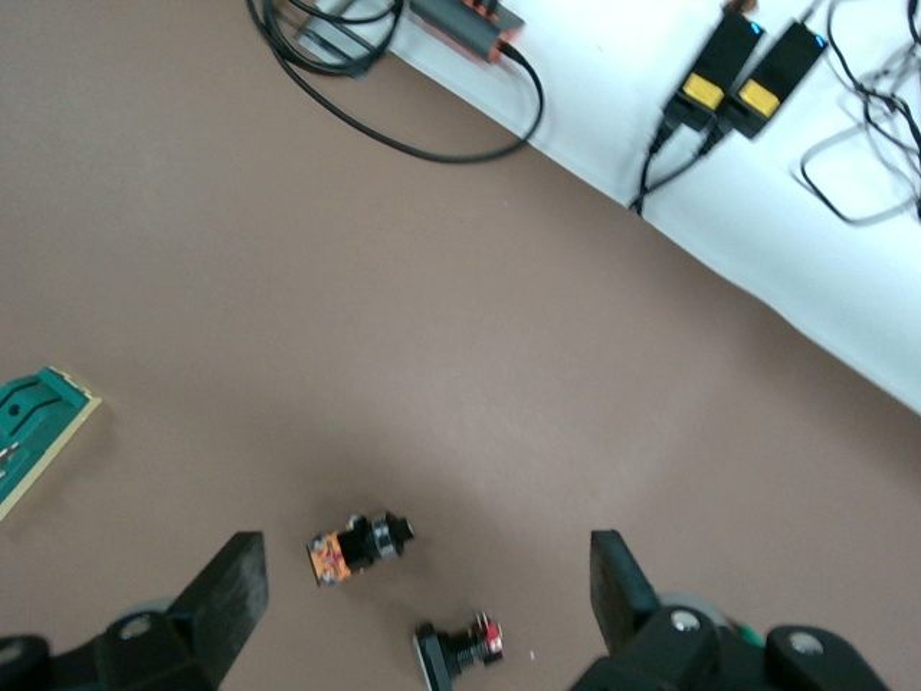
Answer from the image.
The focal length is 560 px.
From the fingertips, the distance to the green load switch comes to 395 mm.
